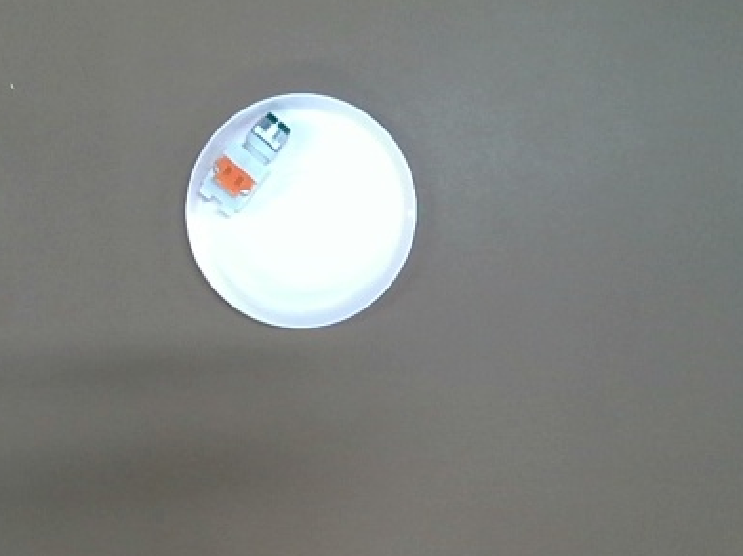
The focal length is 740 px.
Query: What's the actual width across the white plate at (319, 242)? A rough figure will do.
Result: 186 millimetres.
